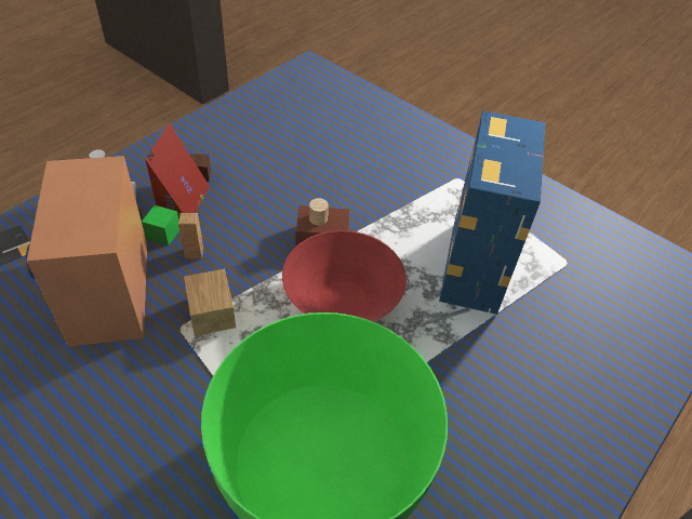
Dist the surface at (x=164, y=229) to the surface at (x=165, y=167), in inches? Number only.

3.1

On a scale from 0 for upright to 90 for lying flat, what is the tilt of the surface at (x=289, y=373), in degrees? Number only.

19

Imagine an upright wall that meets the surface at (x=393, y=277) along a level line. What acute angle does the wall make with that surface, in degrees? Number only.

41

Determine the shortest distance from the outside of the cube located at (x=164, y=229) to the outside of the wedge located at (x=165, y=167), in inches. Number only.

0.4

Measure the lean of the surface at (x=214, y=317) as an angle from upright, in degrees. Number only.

1

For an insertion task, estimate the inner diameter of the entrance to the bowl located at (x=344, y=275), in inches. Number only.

5.4

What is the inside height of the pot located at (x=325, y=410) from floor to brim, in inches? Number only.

3.9

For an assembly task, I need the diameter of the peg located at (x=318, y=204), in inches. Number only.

0.9

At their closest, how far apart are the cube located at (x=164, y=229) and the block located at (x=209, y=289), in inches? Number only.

3.6

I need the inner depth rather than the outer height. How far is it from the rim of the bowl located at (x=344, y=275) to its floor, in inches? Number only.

1.7

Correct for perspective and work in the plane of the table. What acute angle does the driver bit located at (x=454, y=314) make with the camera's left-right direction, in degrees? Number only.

22

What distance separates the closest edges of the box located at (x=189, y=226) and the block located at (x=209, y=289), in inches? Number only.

2.2

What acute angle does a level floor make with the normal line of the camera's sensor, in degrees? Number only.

48

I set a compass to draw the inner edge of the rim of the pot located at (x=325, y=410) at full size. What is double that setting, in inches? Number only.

8.0

